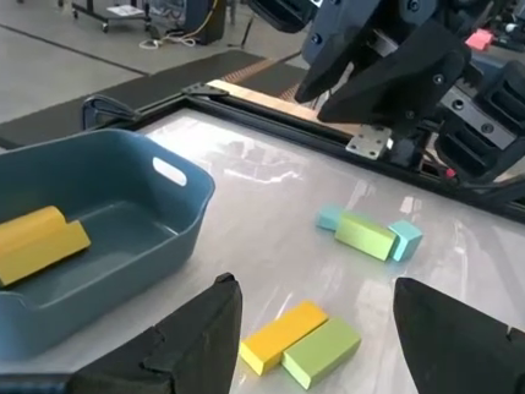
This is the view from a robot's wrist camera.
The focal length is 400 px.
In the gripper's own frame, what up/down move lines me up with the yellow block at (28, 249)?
7.1 centimeters down
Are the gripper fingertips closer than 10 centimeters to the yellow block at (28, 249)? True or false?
false
